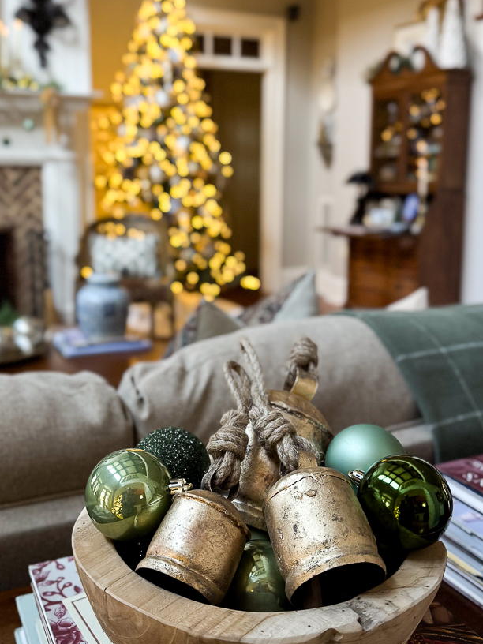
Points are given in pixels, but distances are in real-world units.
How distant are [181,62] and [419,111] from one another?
174 centimetres

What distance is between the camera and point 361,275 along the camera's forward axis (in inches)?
199

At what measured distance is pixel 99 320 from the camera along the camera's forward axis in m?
2.73

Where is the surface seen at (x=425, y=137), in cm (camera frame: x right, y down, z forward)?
(129, -130, 462)

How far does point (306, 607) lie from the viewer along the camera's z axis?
445mm

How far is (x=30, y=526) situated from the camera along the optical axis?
2.45ft

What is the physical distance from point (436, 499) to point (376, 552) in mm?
62

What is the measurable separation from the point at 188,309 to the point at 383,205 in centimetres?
174

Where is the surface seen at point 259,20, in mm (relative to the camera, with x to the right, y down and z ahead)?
(161, -2730, 5804)

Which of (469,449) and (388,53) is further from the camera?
(388,53)

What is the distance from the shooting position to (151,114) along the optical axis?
4.66 meters

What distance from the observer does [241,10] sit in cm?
571

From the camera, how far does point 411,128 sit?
15.2ft

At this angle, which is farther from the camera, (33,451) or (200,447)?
(33,451)

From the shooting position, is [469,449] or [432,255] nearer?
[469,449]

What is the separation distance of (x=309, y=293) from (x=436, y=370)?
19.6 inches

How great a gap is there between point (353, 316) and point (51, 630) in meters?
0.73

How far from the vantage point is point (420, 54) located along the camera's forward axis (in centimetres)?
444

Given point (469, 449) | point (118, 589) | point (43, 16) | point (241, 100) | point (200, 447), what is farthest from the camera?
point (241, 100)

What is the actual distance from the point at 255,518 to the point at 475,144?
448 centimetres

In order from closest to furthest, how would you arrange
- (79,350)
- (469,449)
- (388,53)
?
(469,449)
(79,350)
(388,53)

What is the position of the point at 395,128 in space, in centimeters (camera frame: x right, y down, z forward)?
(113, -143, 482)

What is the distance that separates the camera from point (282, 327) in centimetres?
103
